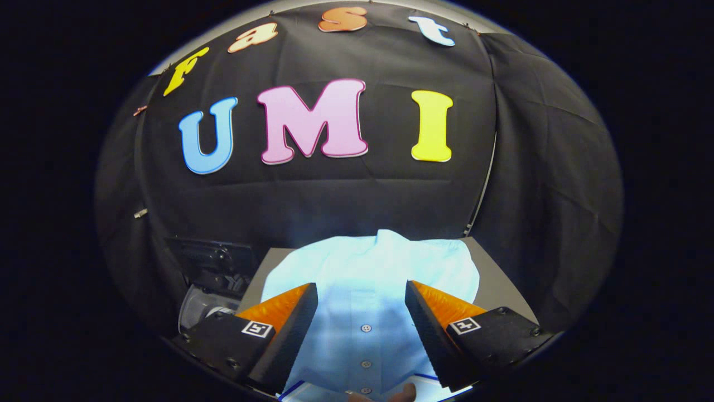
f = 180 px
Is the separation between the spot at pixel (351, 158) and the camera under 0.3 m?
no
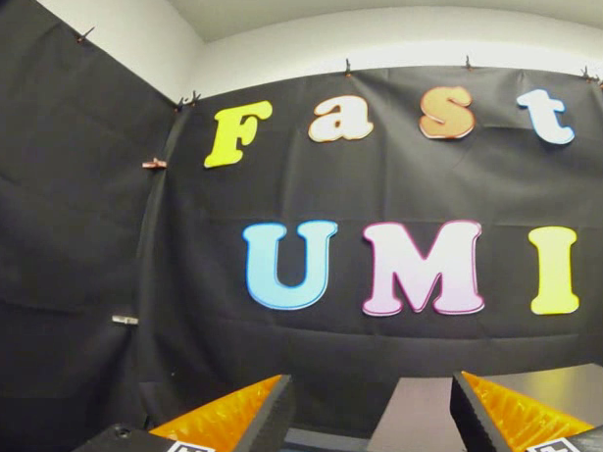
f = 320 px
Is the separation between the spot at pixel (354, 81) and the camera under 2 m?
yes
